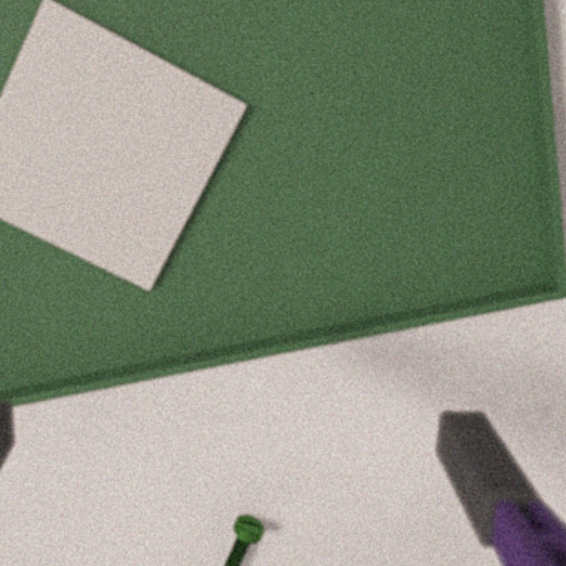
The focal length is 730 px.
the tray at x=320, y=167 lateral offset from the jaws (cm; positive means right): +2.4
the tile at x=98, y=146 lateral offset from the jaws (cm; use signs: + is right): -3.3
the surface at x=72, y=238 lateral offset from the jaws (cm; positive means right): -4.2
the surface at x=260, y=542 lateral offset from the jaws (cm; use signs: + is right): +1.0
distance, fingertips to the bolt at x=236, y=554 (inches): 4.9
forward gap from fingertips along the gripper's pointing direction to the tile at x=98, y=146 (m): 0.084
